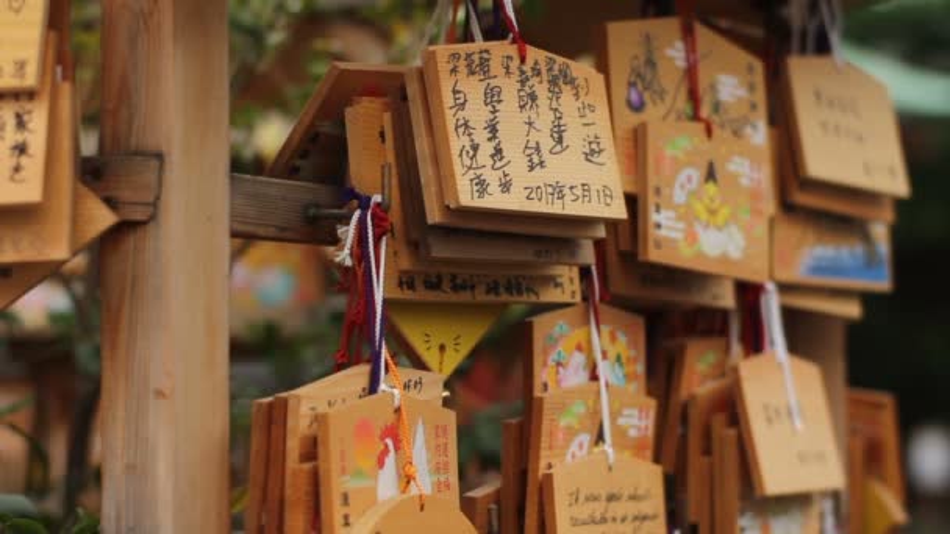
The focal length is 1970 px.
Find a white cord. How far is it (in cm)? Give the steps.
Position in the image: (600, 370)
Opposite edges: (591, 266), (611, 466)
Apparent size = √((611 - 591)² + (466 - 266)²) = 201 px
Actual size ≈ 15.0 cm
Depth = focal length · actual size / apparent size = 1970 · 15.0 / 201 = 147.0 cm
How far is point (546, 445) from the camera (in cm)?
142.8
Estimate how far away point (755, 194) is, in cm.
161.2
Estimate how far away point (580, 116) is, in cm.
136.7
